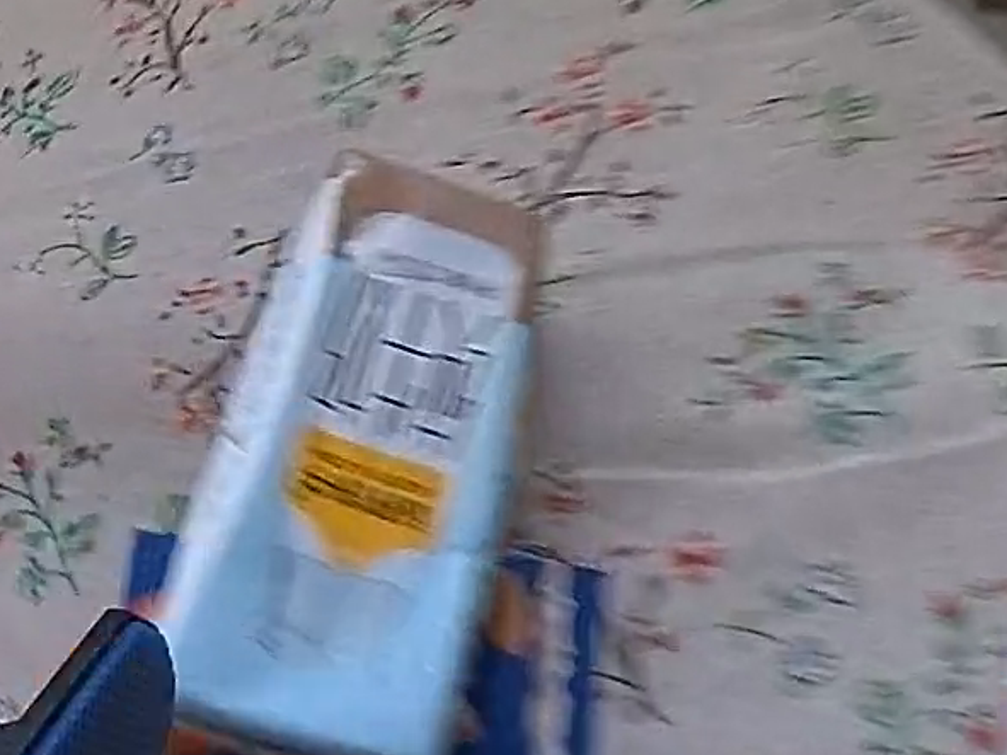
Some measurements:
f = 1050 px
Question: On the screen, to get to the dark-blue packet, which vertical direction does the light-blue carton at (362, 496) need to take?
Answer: Down.

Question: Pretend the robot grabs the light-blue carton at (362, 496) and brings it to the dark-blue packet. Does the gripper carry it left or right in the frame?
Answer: Right.

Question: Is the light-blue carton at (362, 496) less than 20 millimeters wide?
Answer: No.

